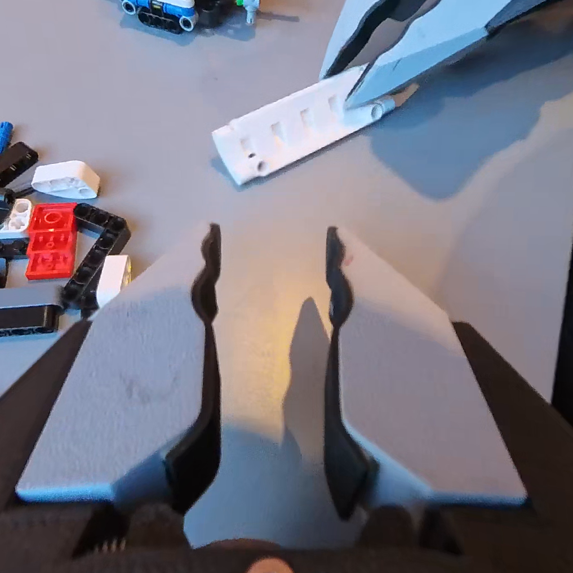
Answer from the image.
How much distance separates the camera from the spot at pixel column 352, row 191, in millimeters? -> 204 millimeters
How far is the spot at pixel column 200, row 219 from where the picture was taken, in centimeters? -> 19.1 centimeters
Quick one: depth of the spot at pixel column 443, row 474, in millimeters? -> 67 millimeters
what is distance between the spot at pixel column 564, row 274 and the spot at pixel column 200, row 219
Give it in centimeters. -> 15.7 centimeters
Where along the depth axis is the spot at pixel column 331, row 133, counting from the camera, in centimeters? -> 21.0 centimeters
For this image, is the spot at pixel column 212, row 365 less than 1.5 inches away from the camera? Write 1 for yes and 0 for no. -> 0
